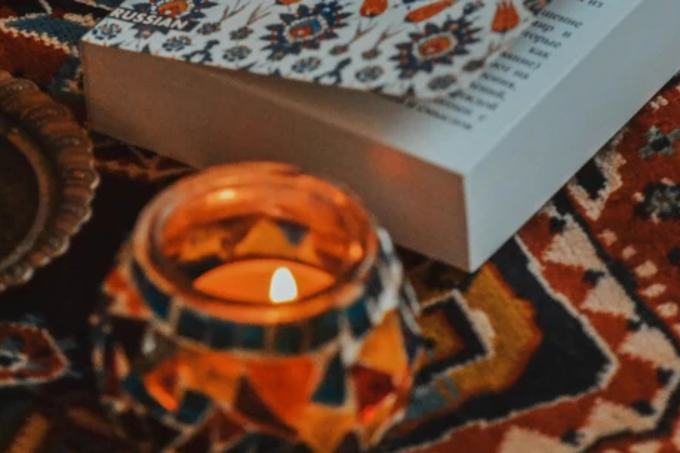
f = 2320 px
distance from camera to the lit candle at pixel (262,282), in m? Roughly 0.586m from the viewpoint.
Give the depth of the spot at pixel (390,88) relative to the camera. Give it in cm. I'd estimate 61.8cm.
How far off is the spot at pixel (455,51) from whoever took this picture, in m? Maybe 0.627m.
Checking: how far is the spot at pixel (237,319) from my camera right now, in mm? That's 541mm.
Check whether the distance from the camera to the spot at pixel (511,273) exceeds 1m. no
